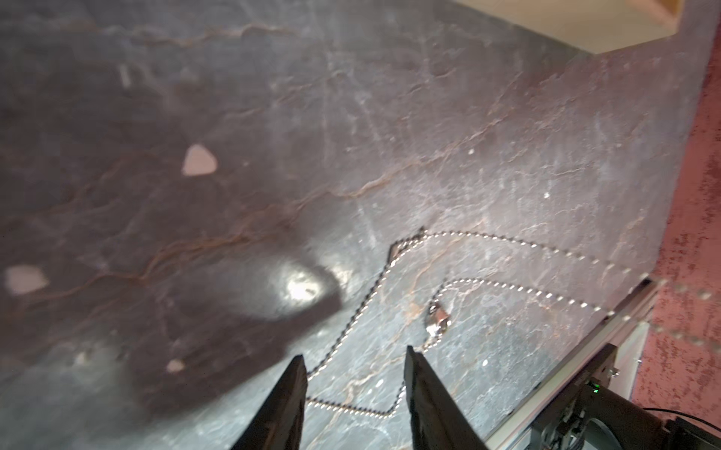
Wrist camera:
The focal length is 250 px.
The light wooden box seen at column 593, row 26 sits 0.141 m from the camera.
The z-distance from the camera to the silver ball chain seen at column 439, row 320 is 0.151 m.
